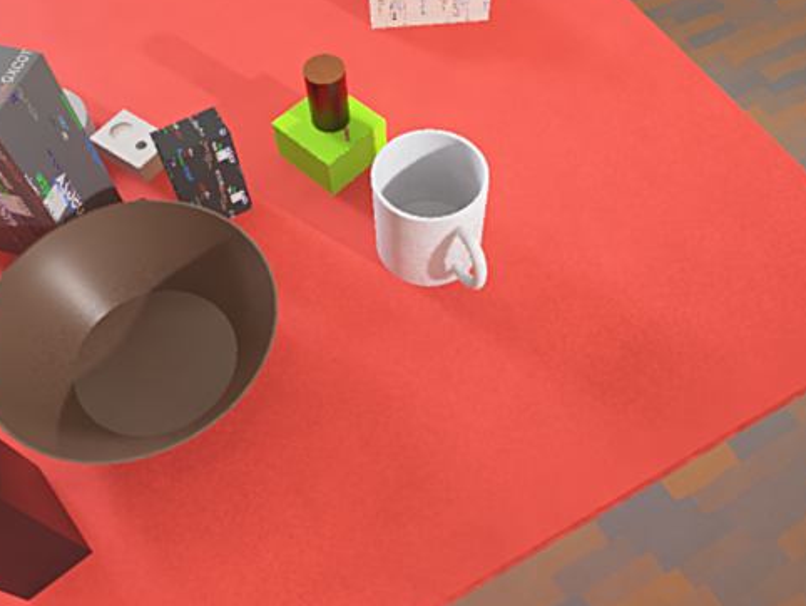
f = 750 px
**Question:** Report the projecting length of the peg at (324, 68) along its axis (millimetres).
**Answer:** 57

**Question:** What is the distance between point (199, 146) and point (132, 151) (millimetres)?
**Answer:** 131

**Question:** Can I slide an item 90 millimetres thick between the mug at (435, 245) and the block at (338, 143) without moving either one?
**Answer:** No.

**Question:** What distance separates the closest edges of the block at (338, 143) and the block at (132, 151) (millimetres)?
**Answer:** 93

